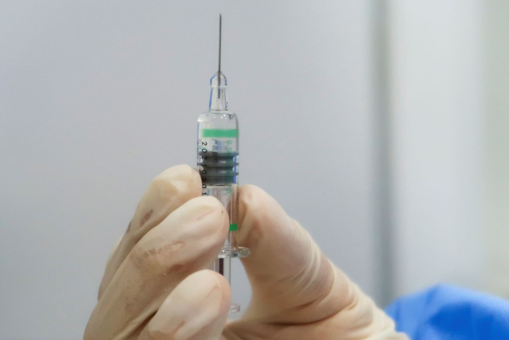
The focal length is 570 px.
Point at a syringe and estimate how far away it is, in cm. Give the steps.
Pixel: (222, 165)
Edges: (219, 14), (232, 312)
Apparent span = sqrt((232 - 219)^2 + (312 - 14)^2) = 298 px
Actual span: about 6.6 cm
Distance from the camera = focal length * actual span / apparent span = 570 * 6.6 / 298 = 12.6 cm
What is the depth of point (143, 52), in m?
0.185
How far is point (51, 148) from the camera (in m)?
0.179
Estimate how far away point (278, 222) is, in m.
0.132
